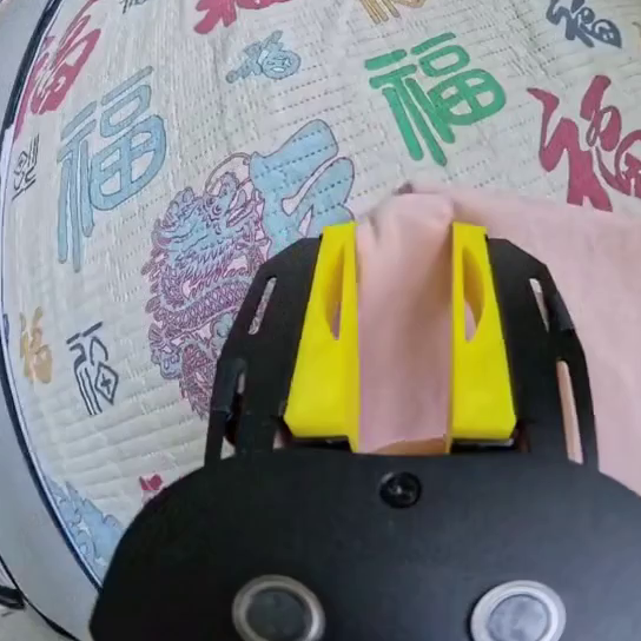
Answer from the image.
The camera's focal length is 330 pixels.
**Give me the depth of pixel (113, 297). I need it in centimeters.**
26.2 centimeters.

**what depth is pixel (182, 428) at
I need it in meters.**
0.247 meters.

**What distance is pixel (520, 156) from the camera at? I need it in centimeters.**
18.5 centimeters.

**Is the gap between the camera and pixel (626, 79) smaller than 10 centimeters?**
No.

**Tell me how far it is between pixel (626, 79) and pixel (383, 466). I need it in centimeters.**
36.3 centimeters.

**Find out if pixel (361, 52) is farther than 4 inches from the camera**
Yes.

